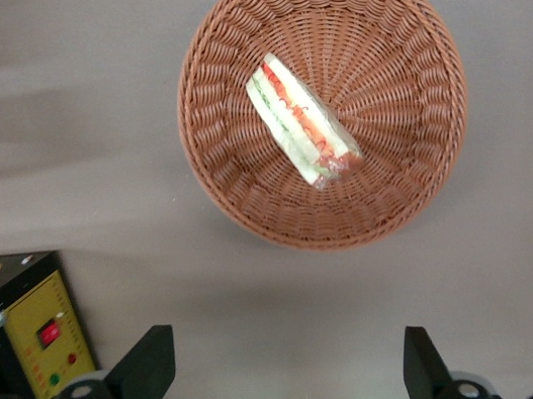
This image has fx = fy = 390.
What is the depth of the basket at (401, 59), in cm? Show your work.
Physical span ≈ 28.9 cm
Edge pixels: (178, 104), (465, 104)
Span in pixels = 465 - 178 = 287 px
Depth = focal length * physical span / span in pixels = 390 * 28.9 / 287 = 39.3 cm
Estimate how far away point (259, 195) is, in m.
0.464
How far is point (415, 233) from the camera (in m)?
0.501
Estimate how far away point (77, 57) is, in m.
0.430
